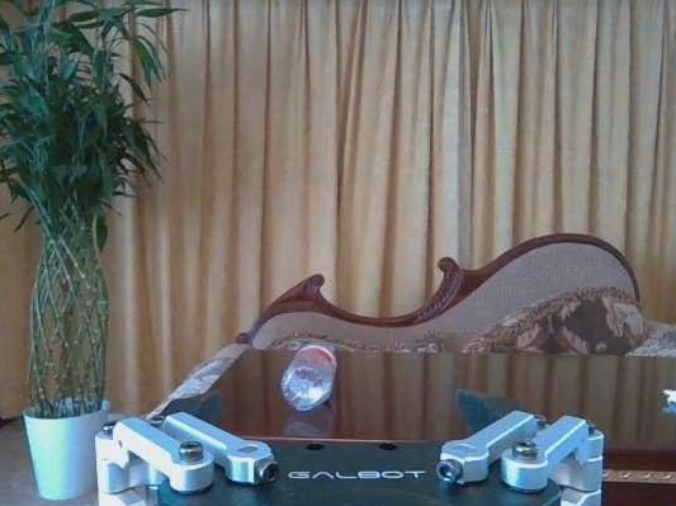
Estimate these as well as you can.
Quick one: depth of the bottle? No need to be exact.
Answer: 25 inches
Quick one: is the bottle under 4.2 inches wide?
Answer: Yes
